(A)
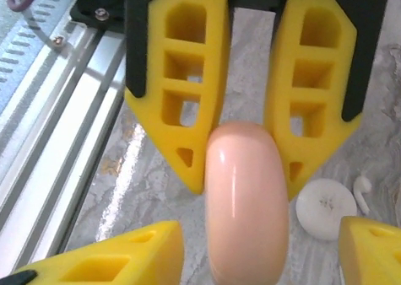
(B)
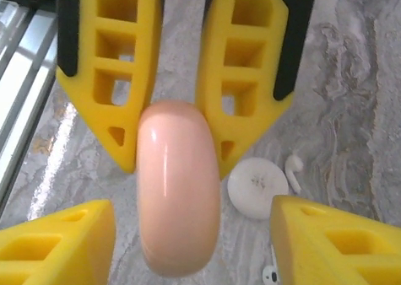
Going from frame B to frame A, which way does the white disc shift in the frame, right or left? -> Right
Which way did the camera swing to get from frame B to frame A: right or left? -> Left
